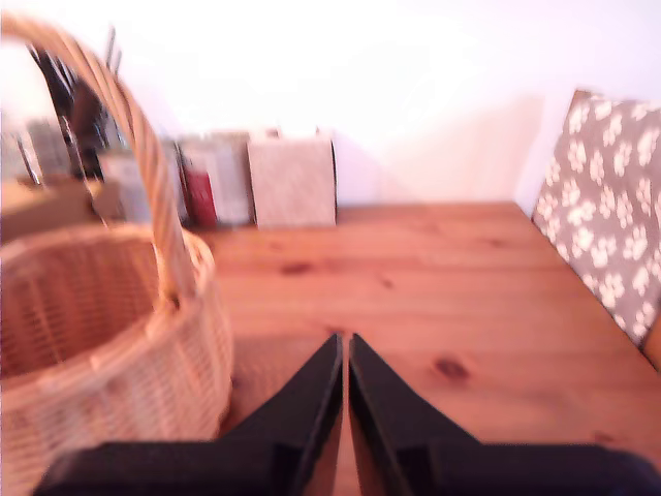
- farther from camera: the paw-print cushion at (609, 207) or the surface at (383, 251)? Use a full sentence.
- Of the two, the paw-print cushion at (609, 207) and the surface at (383, 251), the farther is the surface at (383, 251).
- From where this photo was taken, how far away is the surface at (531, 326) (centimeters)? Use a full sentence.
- In this image, the depth of the surface at (531, 326) is roughly 42.3 centimetres.
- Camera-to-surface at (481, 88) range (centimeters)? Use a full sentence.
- The estimated depth of the surface at (481, 88) from the camera is 65.8 centimetres.
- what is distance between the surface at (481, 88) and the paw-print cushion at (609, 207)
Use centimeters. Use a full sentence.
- The estimated distance from the paw-print cushion at (609, 207) to the surface at (481, 88) is 27.1 centimetres.
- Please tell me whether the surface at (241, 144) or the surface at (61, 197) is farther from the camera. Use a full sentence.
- Comparing the surface at (241, 144) with the surface at (61, 197), the object at greater depth is the surface at (241, 144).
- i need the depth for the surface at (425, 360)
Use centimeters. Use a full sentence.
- Looking through the camera, the surface at (425, 360) is about 38.5 centimetres away.
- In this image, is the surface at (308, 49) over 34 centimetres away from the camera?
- Yes.
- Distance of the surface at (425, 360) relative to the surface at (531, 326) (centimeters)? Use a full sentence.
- The Euclidean distance from the surface at (531, 326) to the surface at (425, 360) measures 11.1 centimetres.
